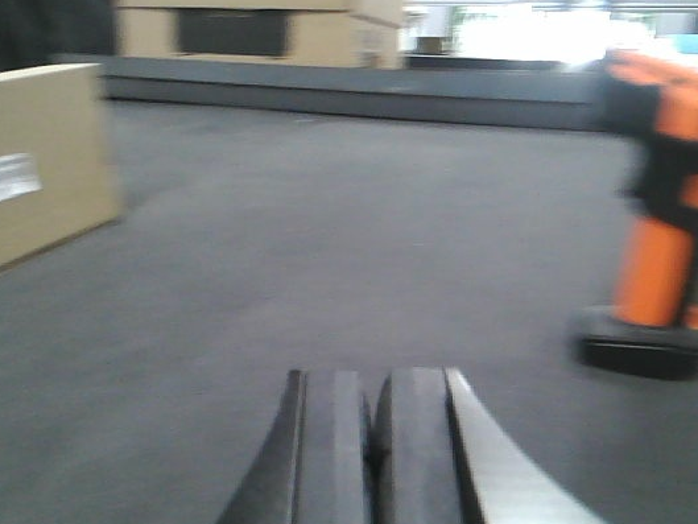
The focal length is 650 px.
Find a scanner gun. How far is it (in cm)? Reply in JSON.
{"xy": [666, 206], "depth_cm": 36.4}
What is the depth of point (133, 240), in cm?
58.8
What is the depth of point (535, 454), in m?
0.331
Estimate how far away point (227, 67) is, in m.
1.046
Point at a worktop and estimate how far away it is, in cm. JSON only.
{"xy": [346, 244], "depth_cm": 59.8}
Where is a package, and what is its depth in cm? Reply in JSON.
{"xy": [23, 174], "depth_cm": 53.9}
